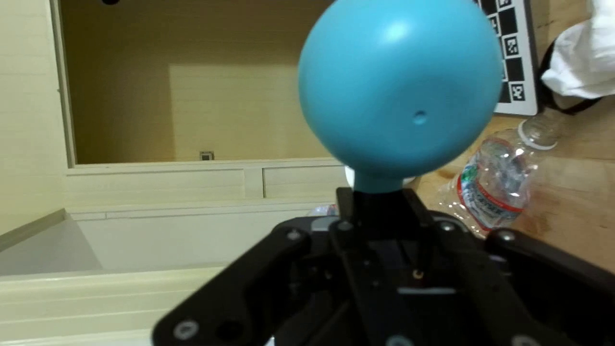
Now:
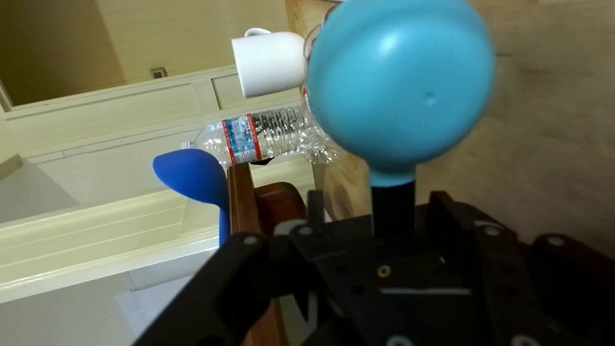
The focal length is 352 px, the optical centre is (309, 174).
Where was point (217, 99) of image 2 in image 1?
[263, 187]
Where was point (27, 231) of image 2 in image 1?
[70, 286]
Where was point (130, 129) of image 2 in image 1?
[175, 203]
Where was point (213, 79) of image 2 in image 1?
[264, 168]
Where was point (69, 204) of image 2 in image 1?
[95, 267]
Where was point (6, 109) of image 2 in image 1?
[69, 166]
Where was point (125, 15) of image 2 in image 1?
[191, 103]
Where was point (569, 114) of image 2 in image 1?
out of view
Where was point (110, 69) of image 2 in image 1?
[165, 146]
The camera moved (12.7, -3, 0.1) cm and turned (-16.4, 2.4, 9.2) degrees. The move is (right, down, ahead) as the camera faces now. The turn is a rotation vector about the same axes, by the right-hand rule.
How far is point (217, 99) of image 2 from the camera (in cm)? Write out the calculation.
In image 1: (263, 187)
Lens distortion: small
Corrected for the turn = (263, 187) rotated by (16.4, -2.4, -9.2) degrees = (241, 93)
Parallax in x = 241 - 217 = 24 px
Pixels from centre = 241 - 309 = -68 px
Depth = (focal length * move right - pixels from centre * move ahead) / parallax = (352 * 12.7 - (-68) * 0.1) / 24 = (4470.4 - (-6.8)) / 24 = 4477.2 / 24 = 186.5 cm
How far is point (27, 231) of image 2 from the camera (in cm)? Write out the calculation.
In image 1: (70, 286)
Lens distortion: small
Corrected for the turn = (70, 286) rotated by (16.4, -2.4, -9.2) degrees = (76, 220)
Parallax in x = 76 - 27 = 49 px
Pixels from centre = 76 - 309 = -233 px
Depth = (focal length * move right - pixels from centre * move ahead) / parallax = (352 * 12.7 - (-233) * 0.1) / 49 = (4470.4 - (-23.3)) / 49 = 4493.7 / 49 = 91.7 cm
